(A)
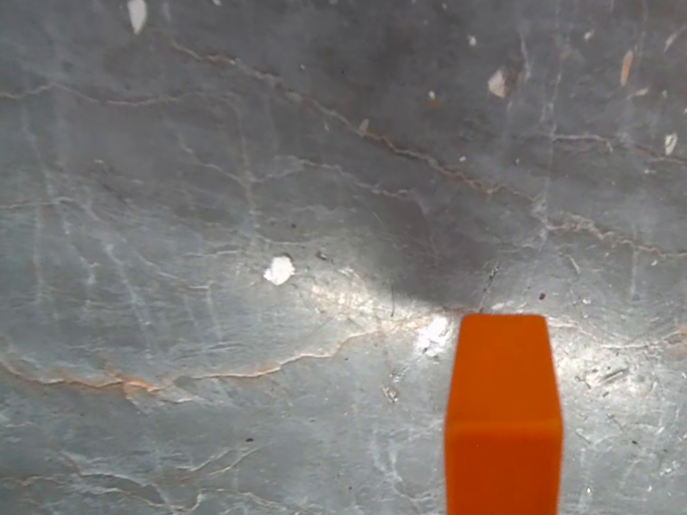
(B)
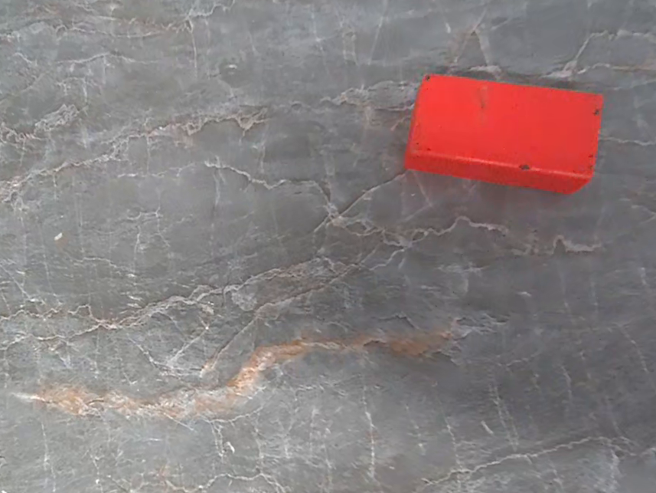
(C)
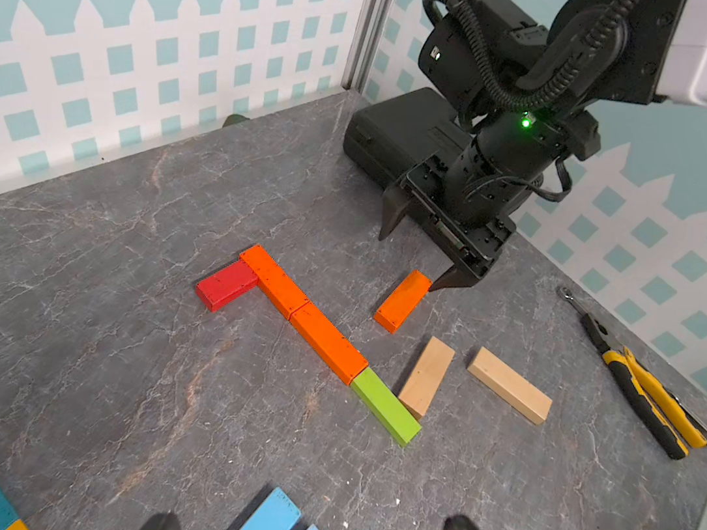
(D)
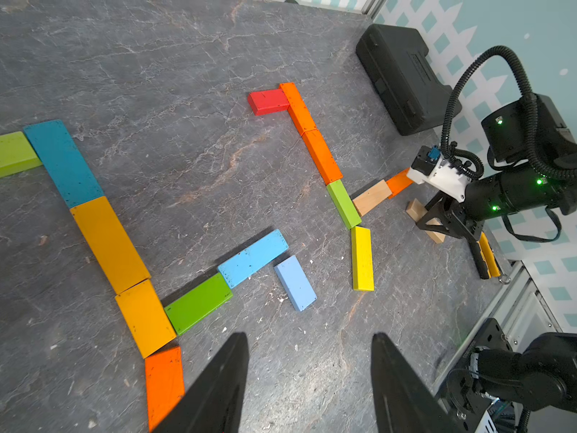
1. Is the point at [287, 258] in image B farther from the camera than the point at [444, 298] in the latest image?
no
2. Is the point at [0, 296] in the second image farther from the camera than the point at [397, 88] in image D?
no
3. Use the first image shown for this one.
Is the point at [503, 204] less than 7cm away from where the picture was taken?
no
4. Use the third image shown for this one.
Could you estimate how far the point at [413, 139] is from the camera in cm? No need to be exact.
63
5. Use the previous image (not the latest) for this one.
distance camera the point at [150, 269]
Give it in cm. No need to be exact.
44
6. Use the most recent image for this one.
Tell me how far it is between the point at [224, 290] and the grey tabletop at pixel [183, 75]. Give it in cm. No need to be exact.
29
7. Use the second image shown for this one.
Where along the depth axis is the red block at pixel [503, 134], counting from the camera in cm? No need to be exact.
21
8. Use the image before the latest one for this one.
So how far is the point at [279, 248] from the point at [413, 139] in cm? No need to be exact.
25
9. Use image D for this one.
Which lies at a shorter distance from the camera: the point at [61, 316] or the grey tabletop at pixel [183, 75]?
point at [61, 316]
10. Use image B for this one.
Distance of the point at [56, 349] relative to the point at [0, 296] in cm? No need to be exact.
3
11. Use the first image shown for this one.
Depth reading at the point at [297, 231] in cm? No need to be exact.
14
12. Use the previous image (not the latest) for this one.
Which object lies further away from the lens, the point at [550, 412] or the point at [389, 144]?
point at [389, 144]
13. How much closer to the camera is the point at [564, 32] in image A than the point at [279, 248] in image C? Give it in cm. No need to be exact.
41
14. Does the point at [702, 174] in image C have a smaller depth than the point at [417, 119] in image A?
no
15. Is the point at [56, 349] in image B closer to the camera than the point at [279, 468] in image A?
no
